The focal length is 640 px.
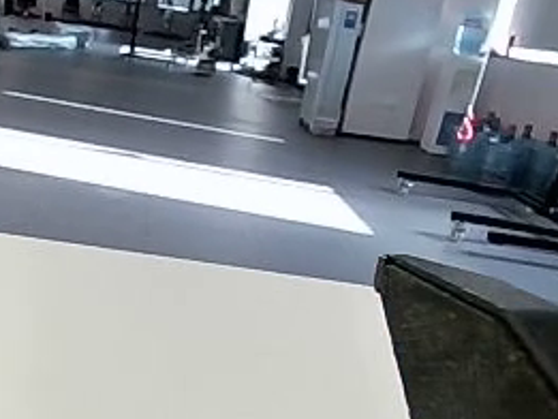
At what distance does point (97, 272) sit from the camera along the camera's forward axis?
1.614ft

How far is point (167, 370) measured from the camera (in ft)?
1.257

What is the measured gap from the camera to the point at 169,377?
1.234 feet

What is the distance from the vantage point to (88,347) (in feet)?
1.267

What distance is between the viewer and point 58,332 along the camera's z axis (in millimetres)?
394

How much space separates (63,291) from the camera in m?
0.448

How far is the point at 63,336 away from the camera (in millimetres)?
390

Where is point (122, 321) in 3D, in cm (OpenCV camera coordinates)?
(-10.5, 7.6, 42.6)

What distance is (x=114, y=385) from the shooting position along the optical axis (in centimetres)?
35.5

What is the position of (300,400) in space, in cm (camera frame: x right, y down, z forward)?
(1.1, 11.2, 38.7)

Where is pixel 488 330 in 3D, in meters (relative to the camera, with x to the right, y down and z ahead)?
(0.022, 0.013, 0.075)

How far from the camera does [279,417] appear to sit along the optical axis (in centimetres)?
36.4
